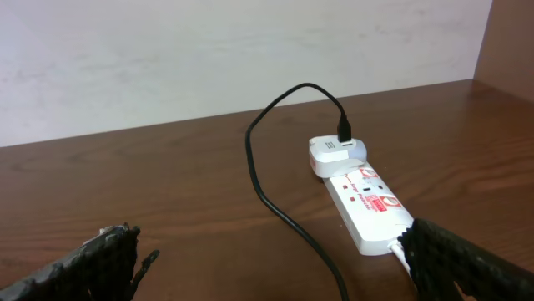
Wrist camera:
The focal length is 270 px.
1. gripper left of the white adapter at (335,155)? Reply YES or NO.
YES.
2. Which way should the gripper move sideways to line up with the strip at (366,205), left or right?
Right.
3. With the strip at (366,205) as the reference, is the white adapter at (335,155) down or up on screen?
Up.
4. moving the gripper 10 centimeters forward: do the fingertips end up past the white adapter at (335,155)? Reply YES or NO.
NO.
